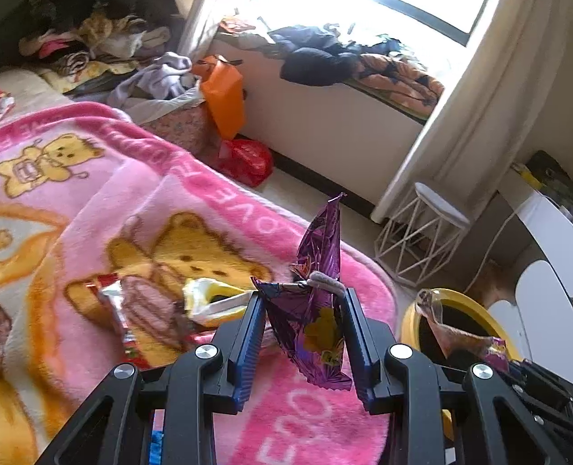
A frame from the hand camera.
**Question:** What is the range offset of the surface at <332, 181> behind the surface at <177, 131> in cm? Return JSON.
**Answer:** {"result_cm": 36.7}

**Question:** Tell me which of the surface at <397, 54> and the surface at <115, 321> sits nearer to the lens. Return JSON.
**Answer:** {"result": "surface at <115, 321>"}

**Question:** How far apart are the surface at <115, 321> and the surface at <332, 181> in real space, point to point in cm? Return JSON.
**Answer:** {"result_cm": 152.4}

